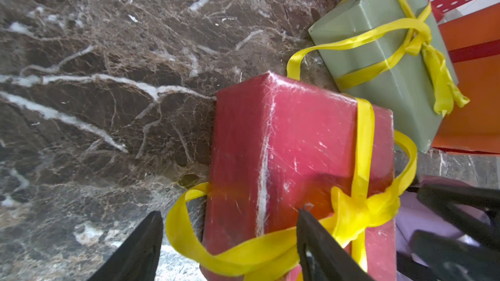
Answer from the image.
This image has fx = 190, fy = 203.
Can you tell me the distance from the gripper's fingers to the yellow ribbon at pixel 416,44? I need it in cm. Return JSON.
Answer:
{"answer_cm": 23.5}
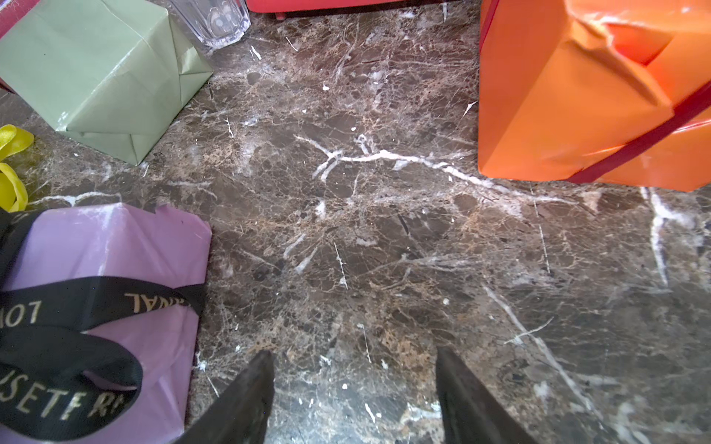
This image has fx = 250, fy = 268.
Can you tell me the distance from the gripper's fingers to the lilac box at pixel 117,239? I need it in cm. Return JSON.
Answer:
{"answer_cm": 14.4}
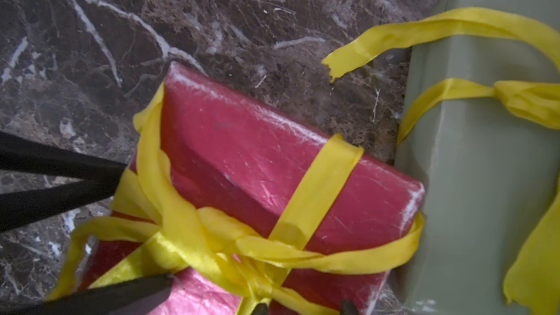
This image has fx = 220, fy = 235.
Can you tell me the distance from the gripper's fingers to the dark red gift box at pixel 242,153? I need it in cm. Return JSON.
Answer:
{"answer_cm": 7.1}
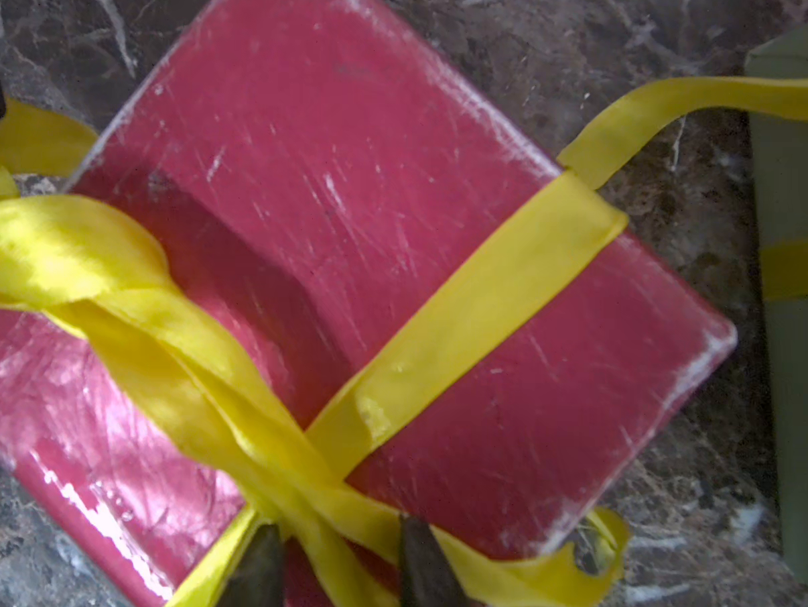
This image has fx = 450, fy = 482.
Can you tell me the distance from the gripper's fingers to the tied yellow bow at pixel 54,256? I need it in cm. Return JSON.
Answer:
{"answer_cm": 7.8}
